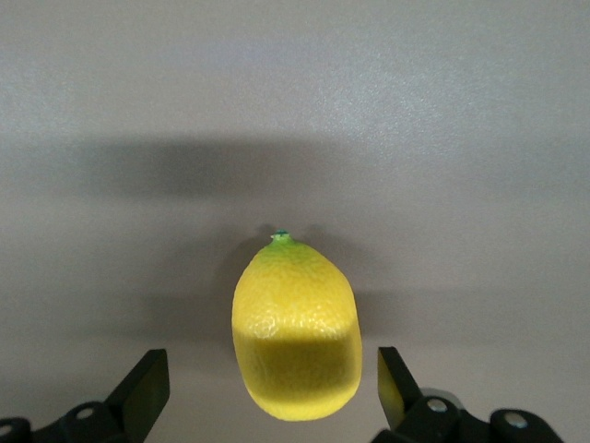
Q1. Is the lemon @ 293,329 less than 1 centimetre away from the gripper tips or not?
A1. no

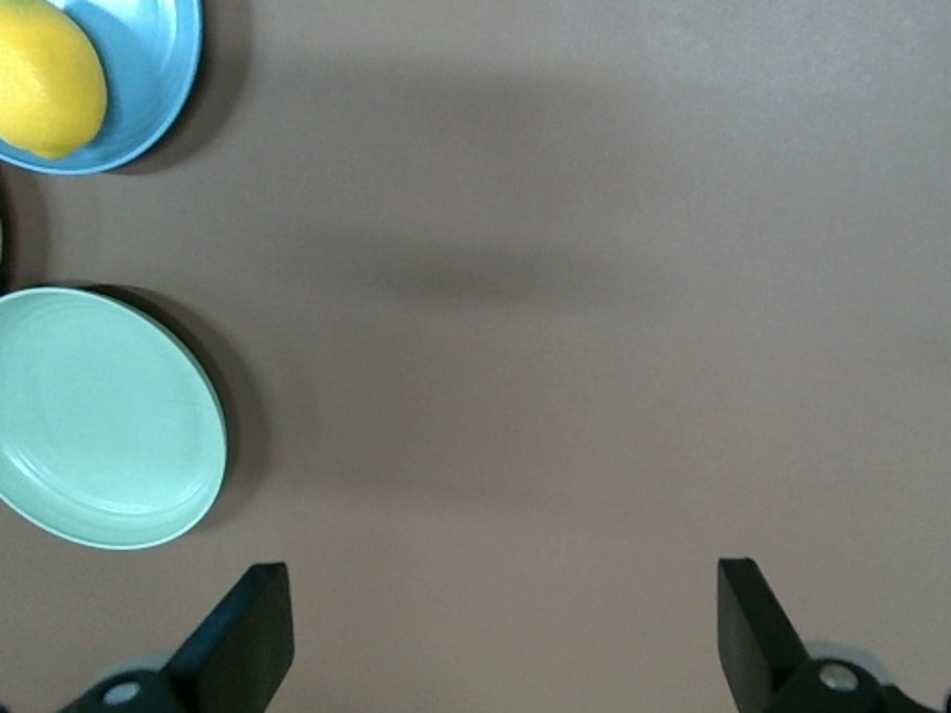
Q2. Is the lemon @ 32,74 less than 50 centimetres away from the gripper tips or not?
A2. yes

